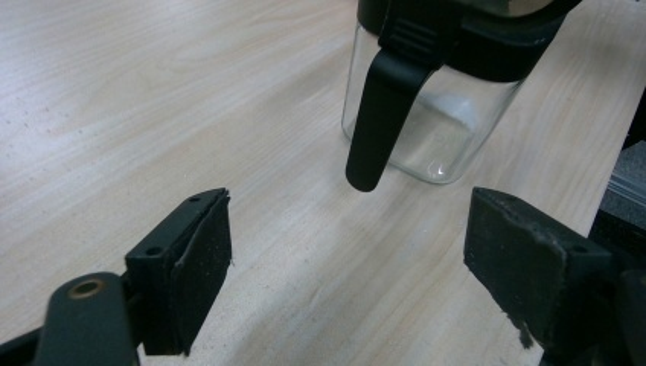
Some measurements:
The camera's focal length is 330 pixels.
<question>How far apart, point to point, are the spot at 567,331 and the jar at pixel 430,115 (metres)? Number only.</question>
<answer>0.097</answer>
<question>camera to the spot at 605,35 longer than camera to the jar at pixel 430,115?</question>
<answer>Yes.</answer>
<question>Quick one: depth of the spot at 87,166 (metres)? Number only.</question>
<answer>0.165</answer>
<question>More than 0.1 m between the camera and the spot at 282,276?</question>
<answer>Yes.</answer>
